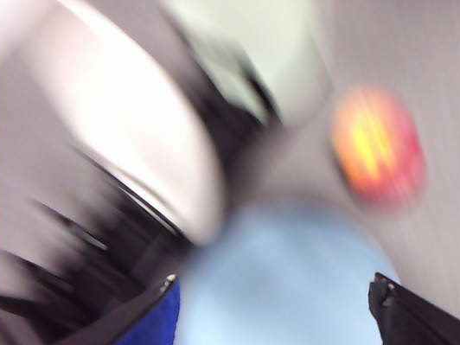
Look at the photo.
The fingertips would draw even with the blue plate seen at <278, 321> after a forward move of 7.0 in.
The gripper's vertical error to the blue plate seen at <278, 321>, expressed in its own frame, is 5.7 in down.
